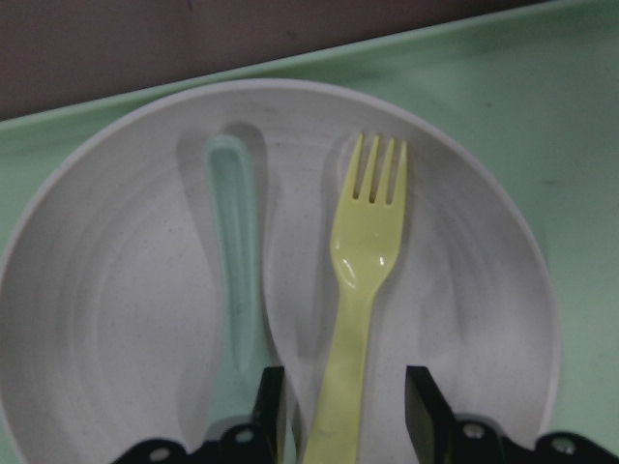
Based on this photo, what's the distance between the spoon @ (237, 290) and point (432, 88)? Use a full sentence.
Going straight from the spoon @ (237, 290) to point (432, 88) covers 10.4 cm.
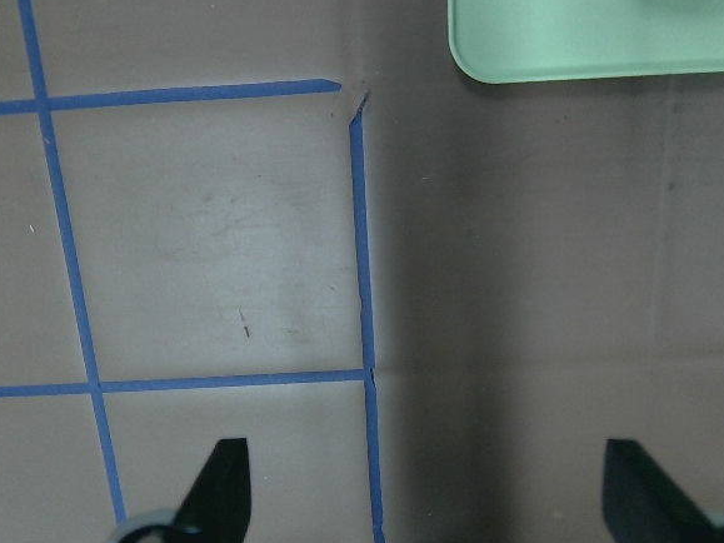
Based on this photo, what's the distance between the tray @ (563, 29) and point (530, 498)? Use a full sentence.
Going straight from the tray @ (563, 29) to point (530, 498) covers 40.0 cm.
